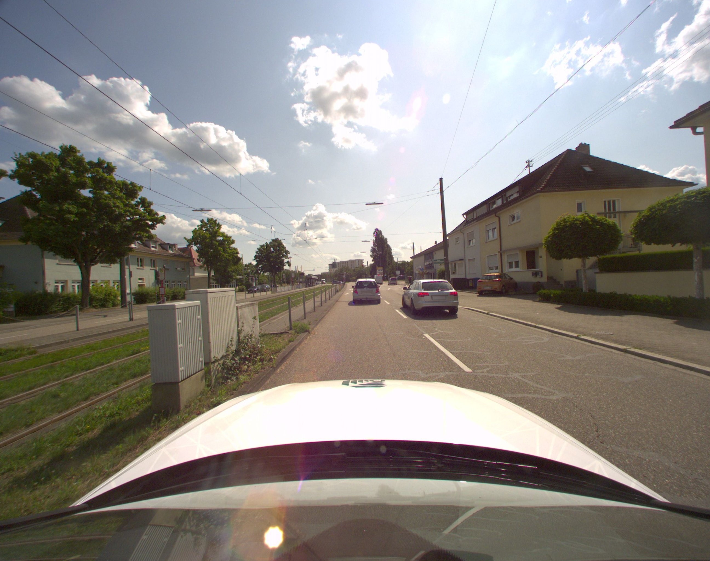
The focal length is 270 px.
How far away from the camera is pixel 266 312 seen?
13.8 metres

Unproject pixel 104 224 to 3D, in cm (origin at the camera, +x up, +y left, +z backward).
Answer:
(400, 1894, -1971)

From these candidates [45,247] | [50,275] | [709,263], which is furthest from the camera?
[50,275]

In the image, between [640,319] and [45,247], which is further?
[45,247]

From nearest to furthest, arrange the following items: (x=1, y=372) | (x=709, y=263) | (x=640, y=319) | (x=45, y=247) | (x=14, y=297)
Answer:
(x=1, y=372)
(x=640, y=319)
(x=709, y=263)
(x=14, y=297)
(x=45, y=247)

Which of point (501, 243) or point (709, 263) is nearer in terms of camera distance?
point (709, 263)

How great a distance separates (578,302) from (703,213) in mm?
4575

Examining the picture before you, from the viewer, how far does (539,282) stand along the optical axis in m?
17.8

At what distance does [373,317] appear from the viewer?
10550mm

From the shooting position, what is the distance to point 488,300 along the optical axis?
15978 millimetres

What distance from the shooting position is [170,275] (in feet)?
127

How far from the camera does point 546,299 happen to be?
13.0 m

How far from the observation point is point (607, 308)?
381 inches

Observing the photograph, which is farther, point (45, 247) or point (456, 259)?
point (456, 259)

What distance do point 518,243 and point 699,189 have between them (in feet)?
42.6

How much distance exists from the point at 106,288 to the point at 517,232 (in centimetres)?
3616

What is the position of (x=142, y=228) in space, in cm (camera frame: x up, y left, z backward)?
(421, 1842, -2249)

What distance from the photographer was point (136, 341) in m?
7.58

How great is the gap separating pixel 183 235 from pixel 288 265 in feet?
111

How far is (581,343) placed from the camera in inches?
231

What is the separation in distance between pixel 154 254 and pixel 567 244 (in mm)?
43899

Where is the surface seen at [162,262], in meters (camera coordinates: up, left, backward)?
(2.33, 27.82, -37.46)

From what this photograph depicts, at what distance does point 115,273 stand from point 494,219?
132 ft
